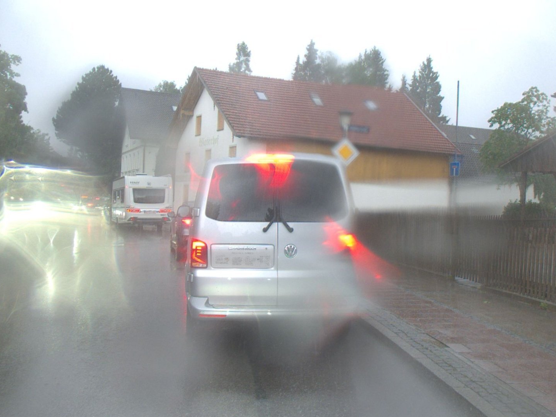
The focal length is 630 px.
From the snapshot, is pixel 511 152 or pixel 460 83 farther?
pixel 511 152

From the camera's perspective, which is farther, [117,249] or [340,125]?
[340,125]

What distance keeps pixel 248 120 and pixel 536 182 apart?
23.2 m

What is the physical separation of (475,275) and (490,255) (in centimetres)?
66

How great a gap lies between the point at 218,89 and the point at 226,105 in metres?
2.09

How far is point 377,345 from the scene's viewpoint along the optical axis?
6.27 m

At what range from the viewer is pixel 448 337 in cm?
659

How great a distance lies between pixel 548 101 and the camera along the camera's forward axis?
3035 centimetres

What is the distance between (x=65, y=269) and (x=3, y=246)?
5784mm

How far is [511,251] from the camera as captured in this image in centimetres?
980

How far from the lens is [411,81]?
1774 cm

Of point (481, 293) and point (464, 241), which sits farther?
point (464, 241)

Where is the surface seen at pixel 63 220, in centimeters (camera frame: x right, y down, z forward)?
(-1252, 67, 3647)

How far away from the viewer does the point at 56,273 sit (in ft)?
42.9

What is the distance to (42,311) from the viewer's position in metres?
8.70

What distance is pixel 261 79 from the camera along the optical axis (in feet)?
136

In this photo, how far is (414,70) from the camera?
17.7 meters

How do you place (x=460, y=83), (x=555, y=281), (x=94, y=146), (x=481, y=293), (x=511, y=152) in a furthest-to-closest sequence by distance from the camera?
1. (x=94, y=146)
2. (x=511, y=152)
3. (x=460, y=83)
4. (x=481, y=293)
5. (x=555, y=281)

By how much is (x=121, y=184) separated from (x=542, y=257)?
24620 millimetres

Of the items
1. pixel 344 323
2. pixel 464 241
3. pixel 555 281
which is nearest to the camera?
pixel 344 323

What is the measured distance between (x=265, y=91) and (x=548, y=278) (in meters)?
32.2

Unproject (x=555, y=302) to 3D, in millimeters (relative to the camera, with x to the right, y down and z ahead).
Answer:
(3772, 1219, 8581)

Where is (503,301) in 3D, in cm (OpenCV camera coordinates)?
(337, 133, 945)
